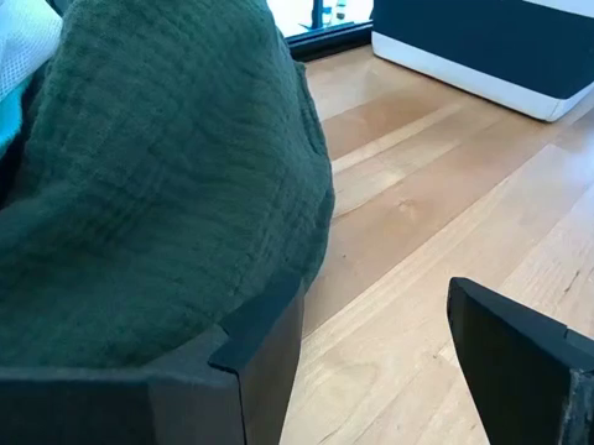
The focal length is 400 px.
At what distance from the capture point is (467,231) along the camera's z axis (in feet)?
0.815

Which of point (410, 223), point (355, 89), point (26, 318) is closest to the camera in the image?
point (26, 318)

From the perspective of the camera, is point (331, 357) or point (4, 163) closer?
point (4, 163)

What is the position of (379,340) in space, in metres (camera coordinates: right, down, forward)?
(0.040, 0.058, 0.192)

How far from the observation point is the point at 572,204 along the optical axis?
27.1 centimetres

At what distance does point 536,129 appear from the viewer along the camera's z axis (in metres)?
0.347

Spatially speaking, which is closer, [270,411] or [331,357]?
[270,411]

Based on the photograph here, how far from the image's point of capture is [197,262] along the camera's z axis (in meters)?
0.138

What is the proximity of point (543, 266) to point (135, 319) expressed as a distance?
0.728 ft

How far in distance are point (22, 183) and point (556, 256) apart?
26.6 centimetres

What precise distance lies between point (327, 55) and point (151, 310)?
15.30 inches

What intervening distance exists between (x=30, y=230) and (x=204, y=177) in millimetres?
54

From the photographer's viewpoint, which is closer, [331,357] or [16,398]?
[16,398]

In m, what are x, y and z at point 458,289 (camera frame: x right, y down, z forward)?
(0.039, 0.016, 0.094)

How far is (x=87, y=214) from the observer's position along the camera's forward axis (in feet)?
0.406

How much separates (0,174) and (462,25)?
1.233 feet

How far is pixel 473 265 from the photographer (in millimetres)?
228

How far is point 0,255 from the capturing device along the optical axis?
11.4 centimetres

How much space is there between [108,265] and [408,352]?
0.136 meters

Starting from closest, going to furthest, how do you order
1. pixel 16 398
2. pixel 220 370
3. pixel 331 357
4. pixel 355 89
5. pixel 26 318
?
pixel 16 398 → pixel 220 370 → pixel 26 318 → pixel 331 357 → pixel 355 89

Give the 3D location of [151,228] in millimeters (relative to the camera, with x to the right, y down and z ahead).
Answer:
(-48, 2, 137)

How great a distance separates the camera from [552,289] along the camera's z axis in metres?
0.215

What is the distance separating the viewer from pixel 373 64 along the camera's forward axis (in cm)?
43.3
